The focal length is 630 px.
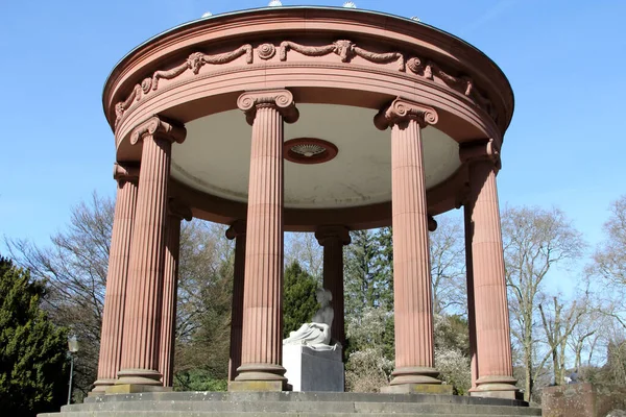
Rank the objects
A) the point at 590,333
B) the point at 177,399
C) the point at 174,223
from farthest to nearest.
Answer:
the point at 590,333 → the point at 174,223 → the point at 177,399

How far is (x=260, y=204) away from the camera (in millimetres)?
16516

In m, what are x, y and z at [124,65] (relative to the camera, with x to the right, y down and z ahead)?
(-6.11, -4.65, 20.47)

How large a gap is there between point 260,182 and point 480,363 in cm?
901

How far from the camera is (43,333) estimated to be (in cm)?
2656

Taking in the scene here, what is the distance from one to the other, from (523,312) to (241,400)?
3566cm

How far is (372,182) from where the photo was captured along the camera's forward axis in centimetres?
2753

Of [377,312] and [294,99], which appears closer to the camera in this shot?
[294,99]

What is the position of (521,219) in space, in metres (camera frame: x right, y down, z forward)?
(15.13, 0.80, 45.88)

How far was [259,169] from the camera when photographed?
1686 centimetres

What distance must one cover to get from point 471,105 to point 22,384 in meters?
20.1

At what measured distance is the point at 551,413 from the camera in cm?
1159

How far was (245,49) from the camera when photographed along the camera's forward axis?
18.2 metres

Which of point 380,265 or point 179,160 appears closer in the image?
point 179,160

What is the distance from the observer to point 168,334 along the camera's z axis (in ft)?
75.7

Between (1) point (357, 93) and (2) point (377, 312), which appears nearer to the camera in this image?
(1) point (357, 93)

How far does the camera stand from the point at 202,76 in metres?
18.5

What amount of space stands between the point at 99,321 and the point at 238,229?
692 inches

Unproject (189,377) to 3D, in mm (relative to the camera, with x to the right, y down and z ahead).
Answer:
(-8883, 12182, 45344)

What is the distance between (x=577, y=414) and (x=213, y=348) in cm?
3436

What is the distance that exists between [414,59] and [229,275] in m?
31.7

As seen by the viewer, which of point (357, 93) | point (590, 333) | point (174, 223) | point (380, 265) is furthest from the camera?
point (380, 265)

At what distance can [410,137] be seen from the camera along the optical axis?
18094 mm
